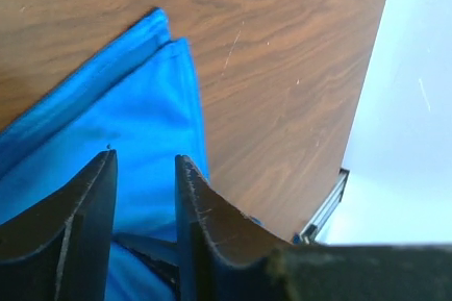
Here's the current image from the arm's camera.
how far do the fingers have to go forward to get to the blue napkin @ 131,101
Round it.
2 inches.

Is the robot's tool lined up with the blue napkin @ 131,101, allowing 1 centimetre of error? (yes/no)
No.

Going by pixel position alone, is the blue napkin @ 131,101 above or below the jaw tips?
Above.

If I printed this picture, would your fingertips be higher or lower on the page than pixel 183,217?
Higher.

